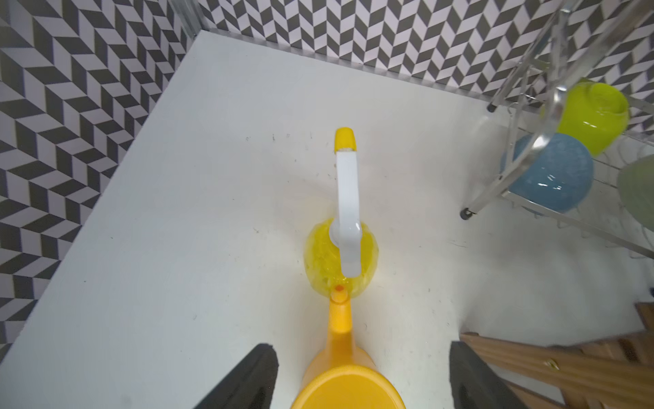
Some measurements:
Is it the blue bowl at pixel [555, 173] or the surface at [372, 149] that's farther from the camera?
surface at [372, 149]
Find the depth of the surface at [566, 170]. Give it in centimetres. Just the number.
28.7
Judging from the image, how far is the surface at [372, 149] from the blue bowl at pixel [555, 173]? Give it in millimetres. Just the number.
248
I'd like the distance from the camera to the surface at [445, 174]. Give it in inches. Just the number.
15.5
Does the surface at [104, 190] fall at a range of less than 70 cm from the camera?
yes
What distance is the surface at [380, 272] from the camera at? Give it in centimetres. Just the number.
32.4
